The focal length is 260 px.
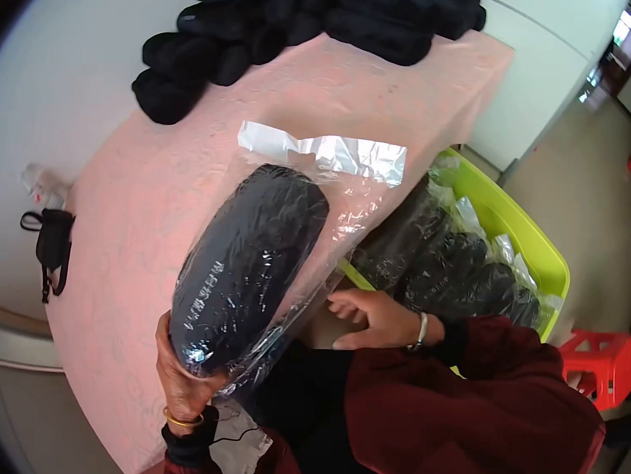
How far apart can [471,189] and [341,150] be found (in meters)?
0.637

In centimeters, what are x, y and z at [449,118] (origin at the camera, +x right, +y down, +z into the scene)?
(28.7, -26.6, 47.0)

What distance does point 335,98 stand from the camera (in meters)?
0.496

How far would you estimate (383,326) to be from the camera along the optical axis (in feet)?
1.011

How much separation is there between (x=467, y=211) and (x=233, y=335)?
2.418 ft

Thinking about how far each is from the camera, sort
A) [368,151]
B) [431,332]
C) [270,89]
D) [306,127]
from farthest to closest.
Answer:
1. [270,89]
2. [306,127]
3. [368,151]
4. [431,332]

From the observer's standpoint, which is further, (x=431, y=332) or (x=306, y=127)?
(x=306, y=127)

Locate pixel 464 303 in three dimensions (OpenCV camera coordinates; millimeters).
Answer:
(403, 180, 605)

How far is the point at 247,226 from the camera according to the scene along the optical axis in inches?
11.03

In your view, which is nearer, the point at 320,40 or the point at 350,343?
the point at 350,343

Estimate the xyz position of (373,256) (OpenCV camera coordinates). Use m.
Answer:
(0.151, 0.049, 0.658)

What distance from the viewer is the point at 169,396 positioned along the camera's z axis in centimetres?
25.0

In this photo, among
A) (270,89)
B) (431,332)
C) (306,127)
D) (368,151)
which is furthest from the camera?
(270,89)

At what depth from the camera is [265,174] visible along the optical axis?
0.308 metres

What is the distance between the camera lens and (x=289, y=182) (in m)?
0.299

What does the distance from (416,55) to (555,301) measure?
0.835 metres

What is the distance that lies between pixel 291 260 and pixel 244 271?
0.056 meters

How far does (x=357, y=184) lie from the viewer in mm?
342

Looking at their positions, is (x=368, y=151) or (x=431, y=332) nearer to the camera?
(x=431, y=332)

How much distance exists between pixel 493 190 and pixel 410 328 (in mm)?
689

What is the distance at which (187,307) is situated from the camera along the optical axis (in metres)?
0.260

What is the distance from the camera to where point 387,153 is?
31.6 centimetres

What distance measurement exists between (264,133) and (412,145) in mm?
282
